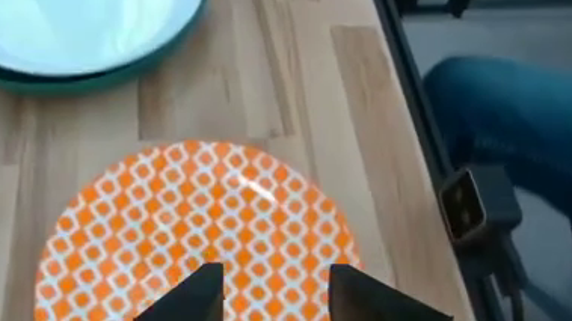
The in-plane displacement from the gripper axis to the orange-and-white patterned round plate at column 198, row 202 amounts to 35 mm to the left and 66 mm down.
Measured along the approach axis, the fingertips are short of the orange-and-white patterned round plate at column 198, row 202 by 238 mm.
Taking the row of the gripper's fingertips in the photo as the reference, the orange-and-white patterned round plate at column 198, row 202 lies above it.
